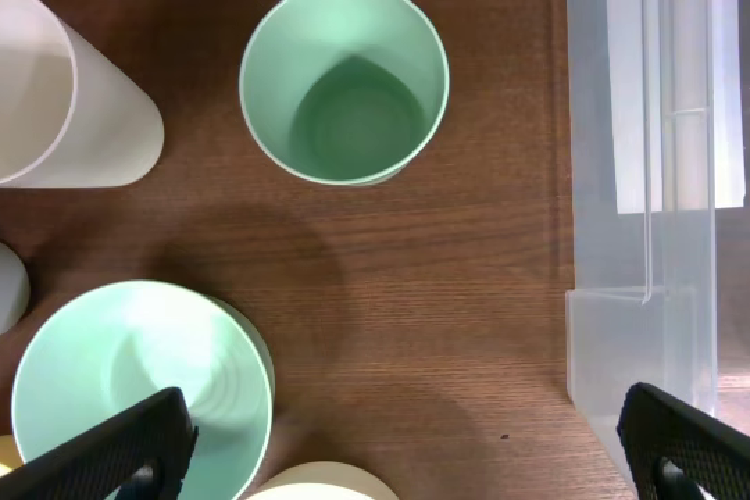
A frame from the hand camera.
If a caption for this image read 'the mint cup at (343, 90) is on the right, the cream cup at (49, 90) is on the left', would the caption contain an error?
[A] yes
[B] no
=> B
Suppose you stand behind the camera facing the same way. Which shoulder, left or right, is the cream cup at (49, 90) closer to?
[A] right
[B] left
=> B
